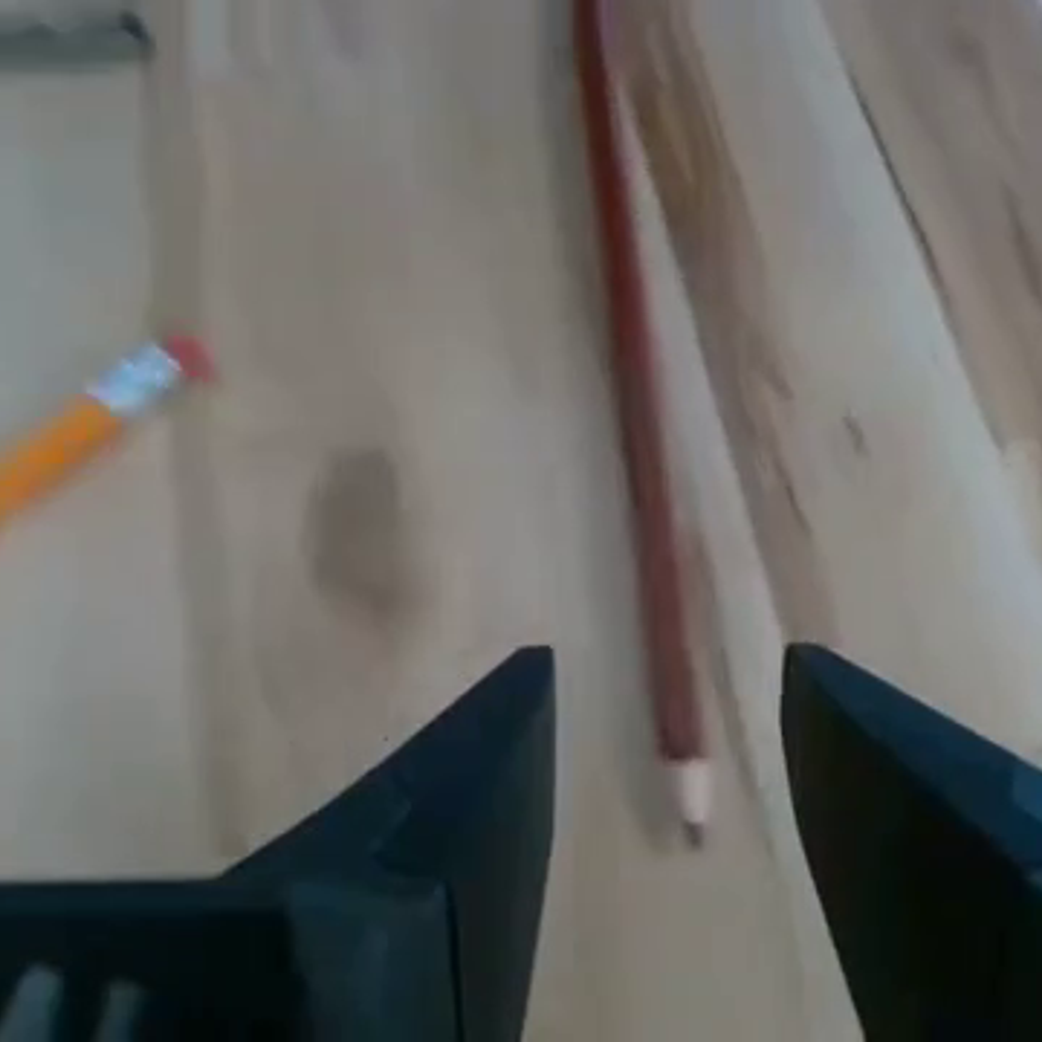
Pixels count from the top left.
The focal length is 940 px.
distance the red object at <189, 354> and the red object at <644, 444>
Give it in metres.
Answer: 0.086
